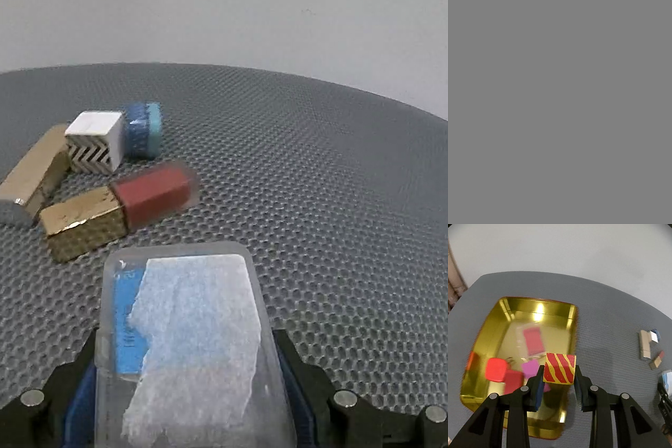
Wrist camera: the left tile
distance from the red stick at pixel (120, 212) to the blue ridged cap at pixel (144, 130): 74 millimeters
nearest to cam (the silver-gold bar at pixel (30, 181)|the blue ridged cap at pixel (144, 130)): the silver-gold bar
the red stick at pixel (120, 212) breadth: 30 millimeters
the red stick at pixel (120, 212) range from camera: 171 millimeters
